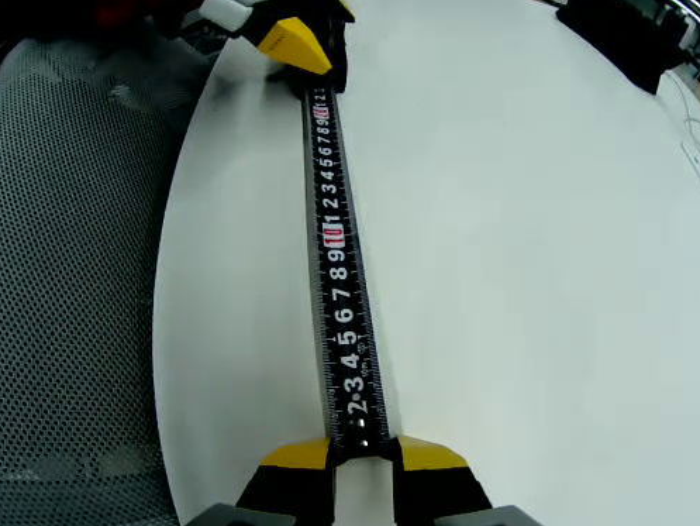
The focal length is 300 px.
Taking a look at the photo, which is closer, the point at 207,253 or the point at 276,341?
the point at 276,341

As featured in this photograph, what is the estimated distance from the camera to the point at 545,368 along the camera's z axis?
4.70 inches

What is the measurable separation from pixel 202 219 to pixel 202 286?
0.045 meters

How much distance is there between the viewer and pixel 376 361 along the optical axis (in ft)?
0.394

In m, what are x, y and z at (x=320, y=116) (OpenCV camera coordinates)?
(-0.019, -0.096, 0.178)

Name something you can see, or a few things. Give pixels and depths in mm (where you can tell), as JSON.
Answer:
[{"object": "blade", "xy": [334, 248], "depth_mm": 140}, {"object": "grey mesh chair", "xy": [37, 277]}]

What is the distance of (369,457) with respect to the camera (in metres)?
0.112

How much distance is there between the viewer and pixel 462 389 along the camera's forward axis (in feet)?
0.397

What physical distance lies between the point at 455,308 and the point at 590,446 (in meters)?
0.115

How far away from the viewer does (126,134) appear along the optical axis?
6.99 inches

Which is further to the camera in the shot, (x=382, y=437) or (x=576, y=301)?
(x=576, y=301)

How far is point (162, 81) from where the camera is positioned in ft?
0.711

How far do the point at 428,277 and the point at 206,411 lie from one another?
0.433ft

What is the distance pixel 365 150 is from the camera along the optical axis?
0.177m

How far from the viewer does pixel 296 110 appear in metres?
0.200

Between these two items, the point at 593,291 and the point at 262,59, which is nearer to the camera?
the point at 593,291

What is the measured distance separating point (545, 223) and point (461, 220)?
0.181ft

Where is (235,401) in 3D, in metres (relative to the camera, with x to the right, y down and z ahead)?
(-0.057, 0.066, 0.128)
